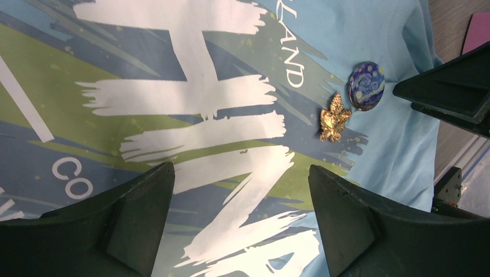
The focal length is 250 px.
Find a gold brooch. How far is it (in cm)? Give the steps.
Pixel: (334, 118)
Endpoints: (323, 141), (341, 101)
Span in the image = sqrt((341 - 323)^2 + (141 - 101)^2) = 44 px
Actual span: about 3.8 cm
Distance from the camera = focal length * actual span / span in the image = 250 * 3.8 / 44 = 21.6 cm
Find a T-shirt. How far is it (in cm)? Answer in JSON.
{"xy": [376, 34], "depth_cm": 22.1}
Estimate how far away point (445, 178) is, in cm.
38.5
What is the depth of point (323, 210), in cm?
12.3
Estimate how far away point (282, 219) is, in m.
0.21
